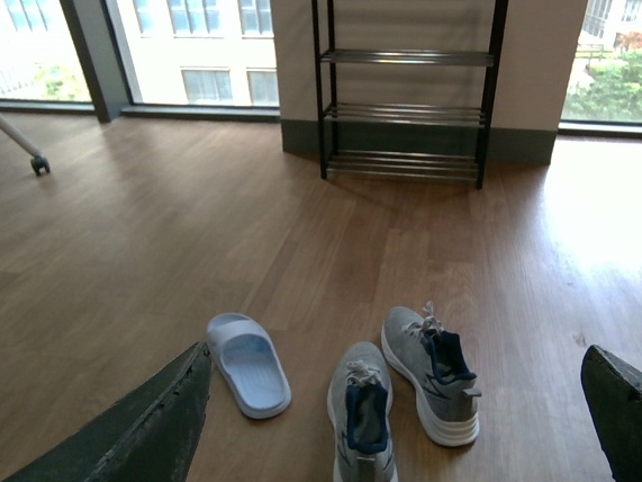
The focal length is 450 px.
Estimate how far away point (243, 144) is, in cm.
171.6
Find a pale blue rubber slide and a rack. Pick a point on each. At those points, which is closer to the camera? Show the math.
Pale blue rubber slide: at (241, 346), depth: about 75.6 cm
Rack: at (335, 160), depth: about 158.2 cm
Comparison: 75.6 < 158.2
Answer: pale blue rubber slide
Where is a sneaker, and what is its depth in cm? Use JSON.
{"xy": [361, 389], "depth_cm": 52.5}
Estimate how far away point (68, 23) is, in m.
1.747
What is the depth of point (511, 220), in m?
1.228
